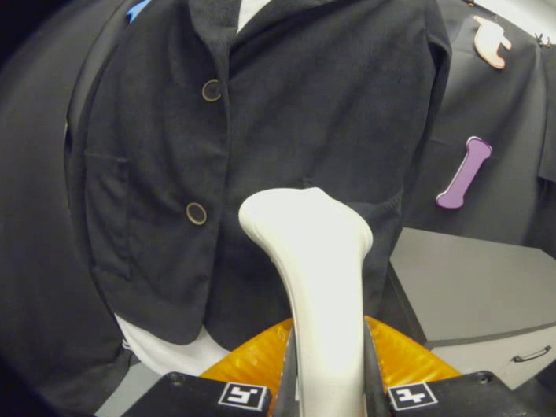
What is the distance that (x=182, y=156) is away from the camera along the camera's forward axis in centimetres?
21.6

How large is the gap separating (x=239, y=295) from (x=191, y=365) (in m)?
0.193

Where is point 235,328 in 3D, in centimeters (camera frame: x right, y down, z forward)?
(-5.5, 15.2, 26.1)

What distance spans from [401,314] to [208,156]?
262 millimetres

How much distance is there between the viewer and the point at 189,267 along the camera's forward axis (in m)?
0.237

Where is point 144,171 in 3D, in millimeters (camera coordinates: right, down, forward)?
(-132, -42, 225)

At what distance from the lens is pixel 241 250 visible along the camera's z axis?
0.773 feet

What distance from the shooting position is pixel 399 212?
22.4 cm

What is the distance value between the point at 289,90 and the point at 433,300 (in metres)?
0.287

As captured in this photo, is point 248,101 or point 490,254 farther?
point 490,254

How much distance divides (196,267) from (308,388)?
0.174 meters

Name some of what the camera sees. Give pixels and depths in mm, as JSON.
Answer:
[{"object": "dark jacket", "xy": [264, 128], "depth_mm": 211}, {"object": "grey cabinet", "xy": [484, 285], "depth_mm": 256}, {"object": "white garment steamer", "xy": [315, 278], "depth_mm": 123}, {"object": "white shirt", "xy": [170, 352], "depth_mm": 303}]

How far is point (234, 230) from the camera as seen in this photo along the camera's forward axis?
9.02 inches

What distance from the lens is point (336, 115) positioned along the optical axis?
0.205 m

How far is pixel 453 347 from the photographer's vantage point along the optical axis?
0.557 feet

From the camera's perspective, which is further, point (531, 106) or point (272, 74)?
point (531, 106)

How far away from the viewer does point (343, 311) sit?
11.2cm

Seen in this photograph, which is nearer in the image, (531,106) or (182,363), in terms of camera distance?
(182,363)
